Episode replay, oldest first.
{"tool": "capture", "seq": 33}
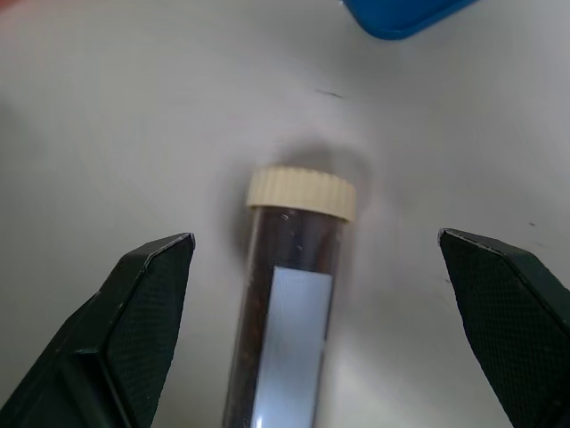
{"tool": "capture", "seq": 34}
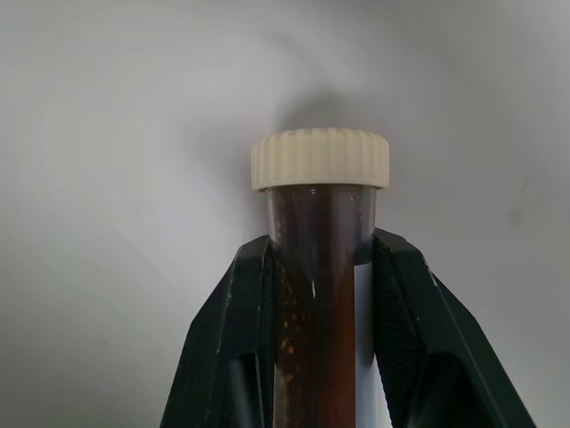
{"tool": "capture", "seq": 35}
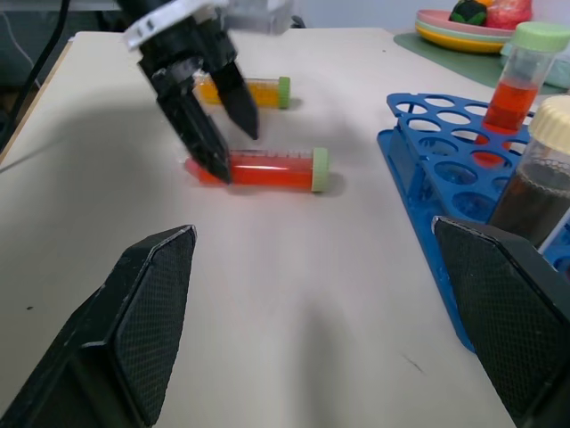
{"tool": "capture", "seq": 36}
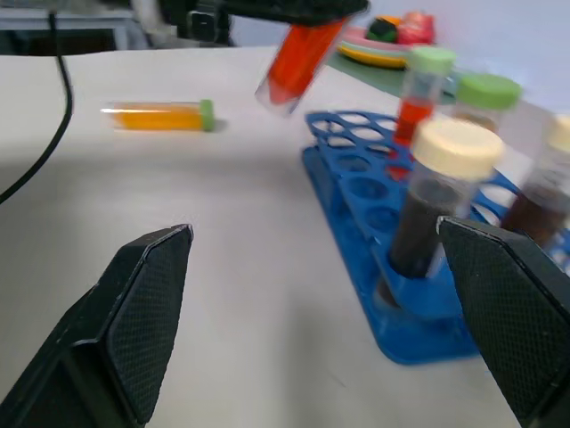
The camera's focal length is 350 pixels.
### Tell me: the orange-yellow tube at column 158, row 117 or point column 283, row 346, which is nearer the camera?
Point column 283, row 346.

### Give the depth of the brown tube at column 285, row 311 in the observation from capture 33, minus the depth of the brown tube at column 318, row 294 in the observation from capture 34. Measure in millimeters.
26 millimeters.

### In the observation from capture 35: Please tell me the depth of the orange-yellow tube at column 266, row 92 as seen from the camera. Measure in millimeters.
392 millimeters.

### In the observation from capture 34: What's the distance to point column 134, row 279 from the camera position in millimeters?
102 millimeters.

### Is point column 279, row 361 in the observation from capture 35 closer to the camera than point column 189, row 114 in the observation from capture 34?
No.

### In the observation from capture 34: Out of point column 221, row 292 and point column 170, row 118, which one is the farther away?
Point column 170, row 118.

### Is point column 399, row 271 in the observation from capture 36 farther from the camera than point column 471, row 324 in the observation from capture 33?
Yes.

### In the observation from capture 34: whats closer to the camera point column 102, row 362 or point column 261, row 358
Point column 261, row 358.

